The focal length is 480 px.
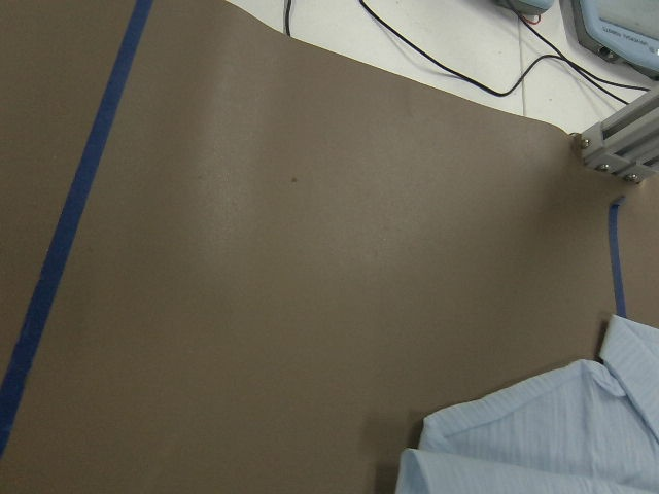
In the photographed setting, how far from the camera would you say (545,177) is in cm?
39.6

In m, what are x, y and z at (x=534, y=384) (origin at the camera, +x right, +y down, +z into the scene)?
(0.140, 0.092, 0.327)

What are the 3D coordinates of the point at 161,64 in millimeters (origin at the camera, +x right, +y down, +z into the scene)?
(-110, -121, 311)

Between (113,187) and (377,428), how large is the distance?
207mm

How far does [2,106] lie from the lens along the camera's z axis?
26.8cm

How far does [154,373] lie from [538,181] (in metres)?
0.320

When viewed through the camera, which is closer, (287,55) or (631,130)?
(287,55)

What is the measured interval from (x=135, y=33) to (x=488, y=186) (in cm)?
27.3

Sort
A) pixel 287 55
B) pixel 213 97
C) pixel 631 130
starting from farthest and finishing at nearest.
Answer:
pixel 631 130 → pixel 287 55 → pixel 213 97

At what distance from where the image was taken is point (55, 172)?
266mm

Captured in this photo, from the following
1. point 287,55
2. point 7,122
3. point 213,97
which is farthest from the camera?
point 287,55

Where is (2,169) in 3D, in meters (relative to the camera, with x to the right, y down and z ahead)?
(-0.177, -0.044, 0.258)

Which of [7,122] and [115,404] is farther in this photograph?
[7,122]

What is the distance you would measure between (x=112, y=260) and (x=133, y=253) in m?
0.011

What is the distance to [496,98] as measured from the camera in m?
0.567

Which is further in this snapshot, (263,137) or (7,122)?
(263,137)

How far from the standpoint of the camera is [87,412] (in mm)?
235

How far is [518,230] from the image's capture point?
0.368 metres

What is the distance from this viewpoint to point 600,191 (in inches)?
16.24

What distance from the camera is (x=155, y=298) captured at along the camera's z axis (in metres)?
0.263

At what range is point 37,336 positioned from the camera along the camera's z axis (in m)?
0.238

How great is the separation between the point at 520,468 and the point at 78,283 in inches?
11.22

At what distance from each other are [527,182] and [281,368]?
25.1cm
